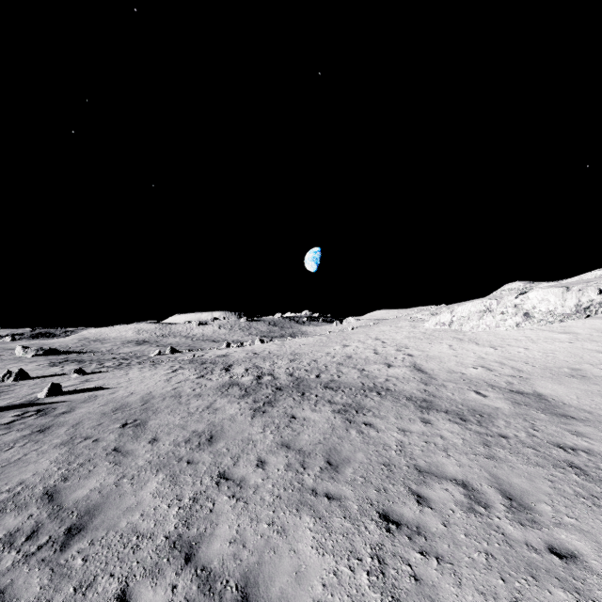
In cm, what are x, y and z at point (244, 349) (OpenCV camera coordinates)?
(-747, 636, 3953)

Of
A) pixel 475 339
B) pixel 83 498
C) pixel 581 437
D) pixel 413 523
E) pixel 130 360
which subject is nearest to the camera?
pixel 413 523

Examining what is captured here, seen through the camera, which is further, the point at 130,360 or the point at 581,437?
the point at 130,360

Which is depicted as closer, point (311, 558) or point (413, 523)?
point (311, 558)

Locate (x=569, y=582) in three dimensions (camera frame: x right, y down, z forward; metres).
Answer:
(4.19, 4.40, 4.70)

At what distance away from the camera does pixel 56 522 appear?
20.6 feet

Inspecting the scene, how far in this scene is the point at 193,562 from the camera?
5.29 metres

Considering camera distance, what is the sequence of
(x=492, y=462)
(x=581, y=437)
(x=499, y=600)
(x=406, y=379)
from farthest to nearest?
(x=406, y=379) > (x=581, y=437) > (x=492, y=462) > (x=499, y=600)

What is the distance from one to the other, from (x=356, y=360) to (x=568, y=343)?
12.0m

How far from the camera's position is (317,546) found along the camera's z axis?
18.1 feet

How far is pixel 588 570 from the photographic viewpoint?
4.87m

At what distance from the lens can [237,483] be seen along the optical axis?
7.43 meters

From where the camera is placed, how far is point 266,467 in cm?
814

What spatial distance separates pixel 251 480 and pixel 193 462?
201cm

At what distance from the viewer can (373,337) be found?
1186 inches

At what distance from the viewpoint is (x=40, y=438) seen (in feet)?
34.0

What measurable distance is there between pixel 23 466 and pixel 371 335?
27606mm

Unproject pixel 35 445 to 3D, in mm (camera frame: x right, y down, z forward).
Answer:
(-8676, 4714, 9828)

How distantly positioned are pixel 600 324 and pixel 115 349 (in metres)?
87.0

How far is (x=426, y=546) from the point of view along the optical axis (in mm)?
5449

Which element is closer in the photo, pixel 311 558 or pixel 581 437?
pixel 311 558

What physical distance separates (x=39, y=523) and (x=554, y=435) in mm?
13184

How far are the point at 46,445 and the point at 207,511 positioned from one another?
710cm
